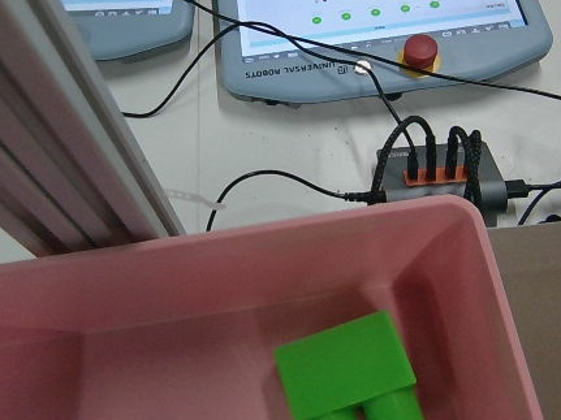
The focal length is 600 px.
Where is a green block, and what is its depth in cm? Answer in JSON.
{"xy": [350, 388], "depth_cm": 29.5}
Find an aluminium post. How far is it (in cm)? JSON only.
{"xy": [7, 83], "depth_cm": 17.5}
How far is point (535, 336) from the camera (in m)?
0.342
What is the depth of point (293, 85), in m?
0.534
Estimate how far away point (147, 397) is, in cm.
33.3
